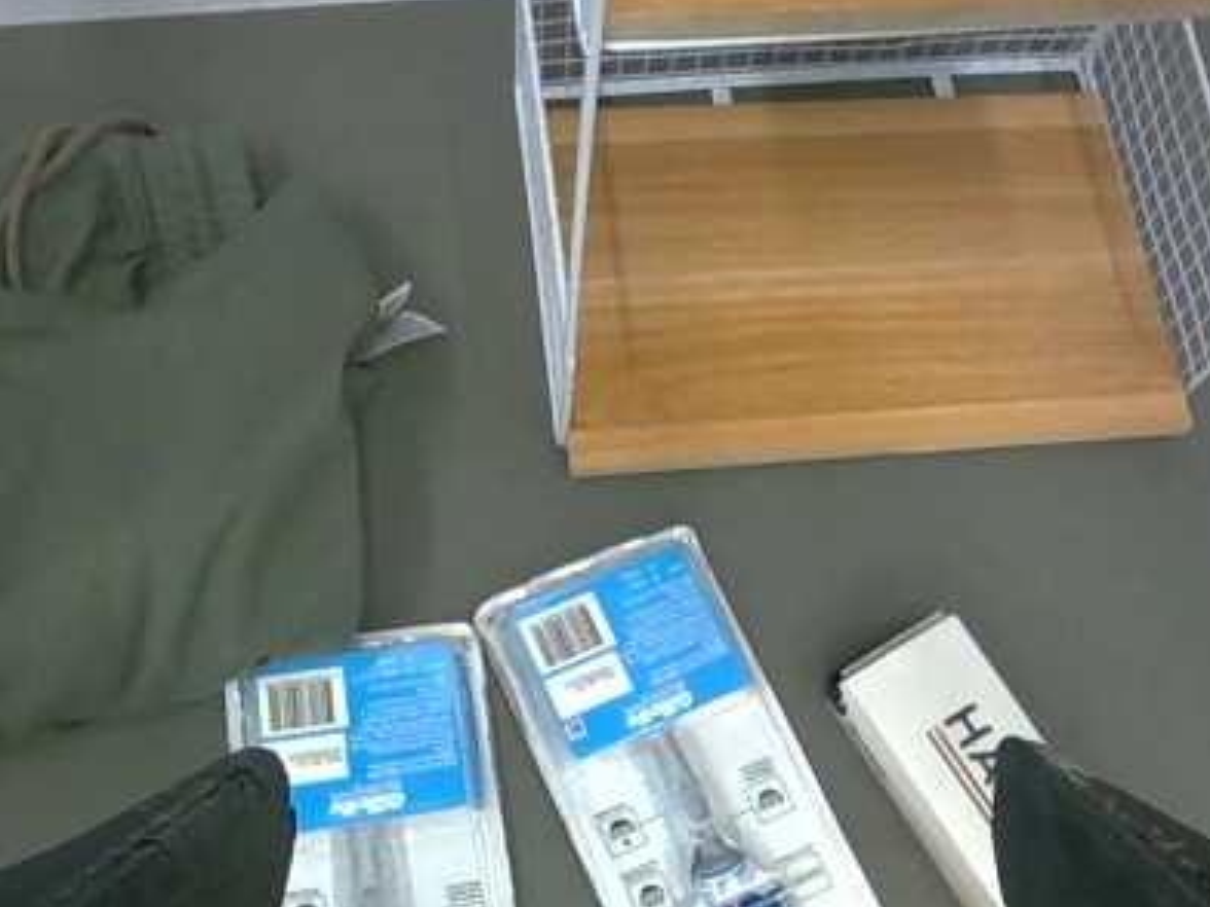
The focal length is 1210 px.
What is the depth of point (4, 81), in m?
0.57
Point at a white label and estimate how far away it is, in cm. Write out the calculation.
Position in the image: (597, 680)
Edge pixels: (555, 699), (626, 670)
Size in the image = √((626 - 555)² + (699 - 670)²) = 77 px
Physical size ≈ 3.1 cm
Distance = focal length × physical size / size in the image = 1210 × 3.1 / 77 = 48.7 cm
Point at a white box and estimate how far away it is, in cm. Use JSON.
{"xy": [927, 708], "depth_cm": 48.5}
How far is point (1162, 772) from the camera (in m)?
0.52
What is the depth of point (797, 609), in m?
0.53
